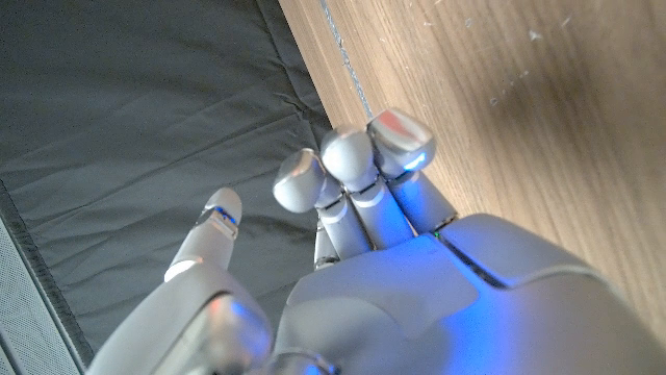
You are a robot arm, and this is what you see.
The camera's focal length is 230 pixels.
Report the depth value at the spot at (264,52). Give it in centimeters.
60.6 cm
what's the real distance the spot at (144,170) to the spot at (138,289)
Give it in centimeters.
30.0 cm
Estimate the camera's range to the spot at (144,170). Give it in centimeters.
61.1 cm
